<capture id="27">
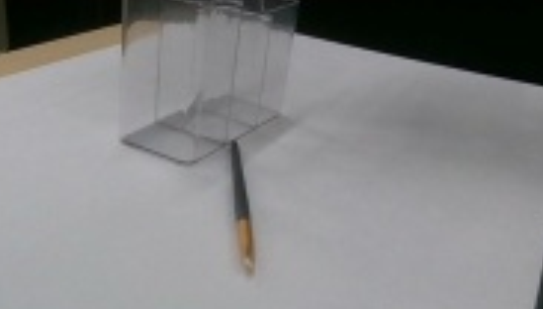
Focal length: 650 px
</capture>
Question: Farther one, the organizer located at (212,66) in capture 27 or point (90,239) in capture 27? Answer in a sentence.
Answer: That's the organizer located at (212,66) in capture 27.

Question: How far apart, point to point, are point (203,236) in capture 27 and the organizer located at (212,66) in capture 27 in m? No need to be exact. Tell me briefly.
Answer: Close to 0.11 m.

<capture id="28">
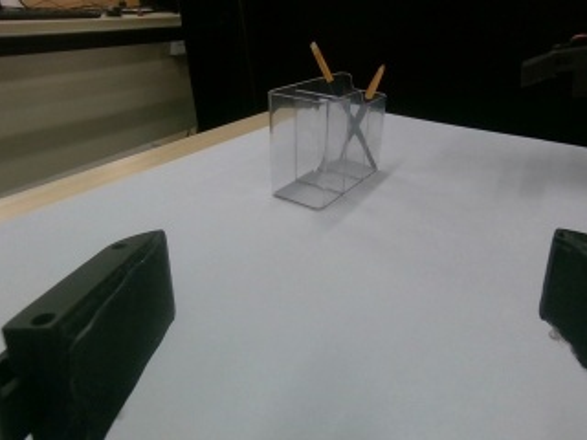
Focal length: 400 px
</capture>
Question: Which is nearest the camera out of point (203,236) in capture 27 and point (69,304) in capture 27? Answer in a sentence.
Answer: Point (69,304) in capture 27 is in front.

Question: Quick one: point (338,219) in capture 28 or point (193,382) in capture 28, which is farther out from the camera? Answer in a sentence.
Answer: Point (338,219) in capture 28 is further.

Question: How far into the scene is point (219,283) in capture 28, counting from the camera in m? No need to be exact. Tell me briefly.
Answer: Around 0.28 m.

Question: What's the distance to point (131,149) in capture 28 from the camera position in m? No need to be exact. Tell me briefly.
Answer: Approximately 1.68 m.

